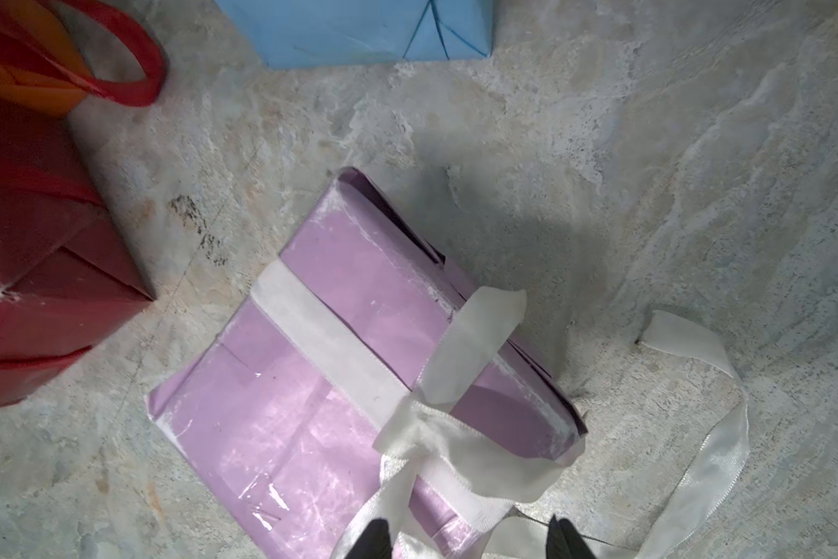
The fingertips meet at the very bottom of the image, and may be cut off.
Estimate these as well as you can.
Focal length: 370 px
Input: The light blue box at pixel <301, 31> is the target. How far do I shift sideways and vertically to align?
Output: Translate 89 mm to the left and 132 mm up.
Input: Tell me which way, left or right, the TCP should go for the lilac gift box at pixel <275, 440>.
Output: left
Input: Is the silvery white ribbon bow less than 20 mm away from the gripper tips or not?
Output: no
Input: What depth does the camera see the lilac gift box at pixel <275, 440> at?
Output: 157 mm, roughly.
Input: depth of the light blue box at pixel <301, 31>
Output: Close to 204 mm.
